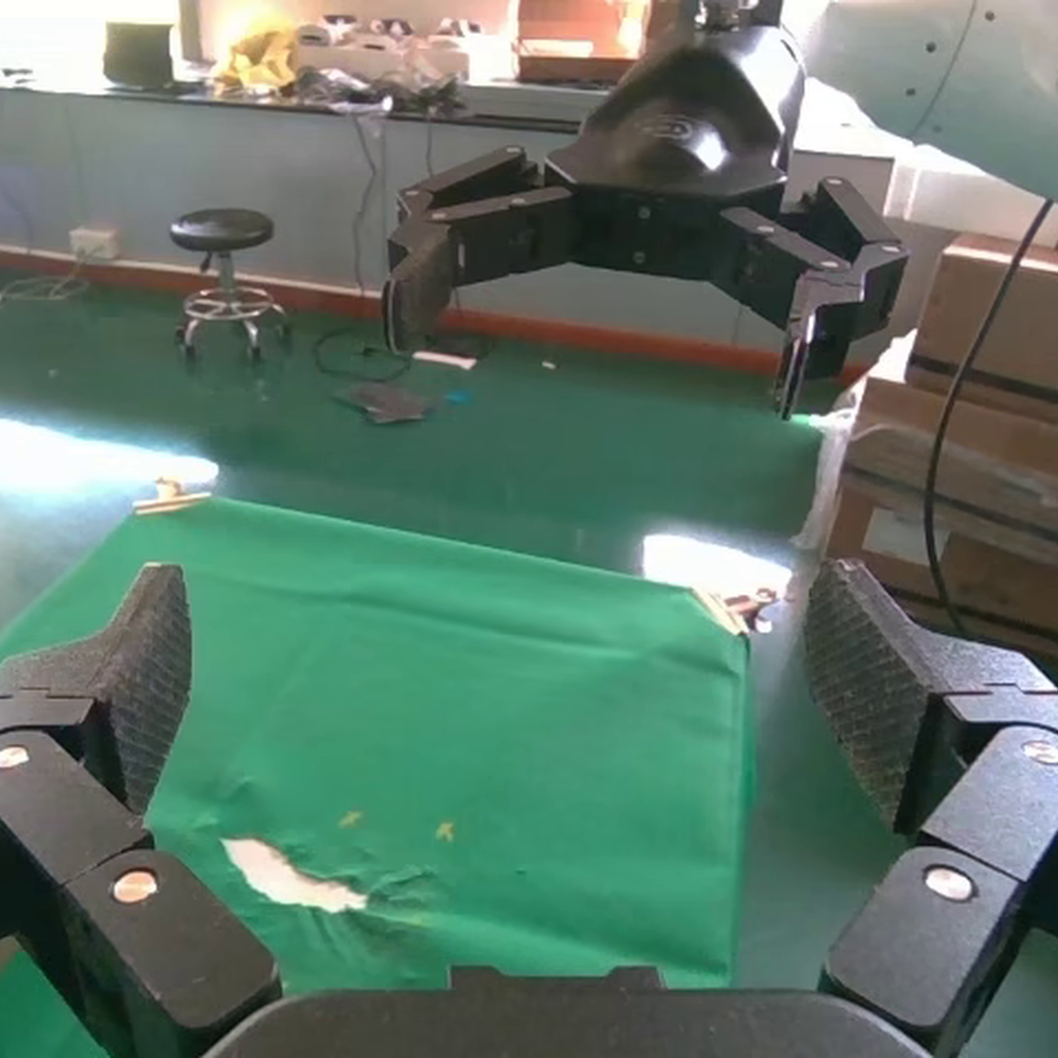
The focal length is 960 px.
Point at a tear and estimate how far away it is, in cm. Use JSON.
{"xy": [265, 869], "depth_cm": 59.9}
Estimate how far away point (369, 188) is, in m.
3.289
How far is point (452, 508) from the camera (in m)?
2.438
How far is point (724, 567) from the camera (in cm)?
223.9
